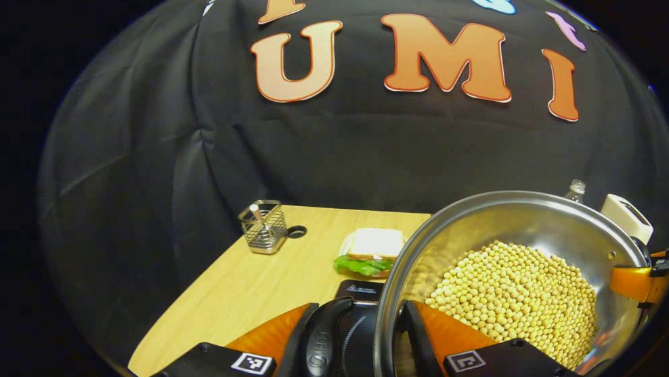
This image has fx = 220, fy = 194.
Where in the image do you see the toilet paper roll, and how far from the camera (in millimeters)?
No toilet paper roll in view, so I can't say.

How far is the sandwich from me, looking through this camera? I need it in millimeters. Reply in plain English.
The sandwich is at a depth of 321 millimetres.

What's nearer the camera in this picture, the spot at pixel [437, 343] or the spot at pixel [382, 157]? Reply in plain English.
Weighing the spot at pixel [437, 343] against the spot at pixel [382, 157] for camera distance, the nearer is the spot at pixel [437, 343].

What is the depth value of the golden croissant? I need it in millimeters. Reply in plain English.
I don't see the golden croissant anywhere in the frame.

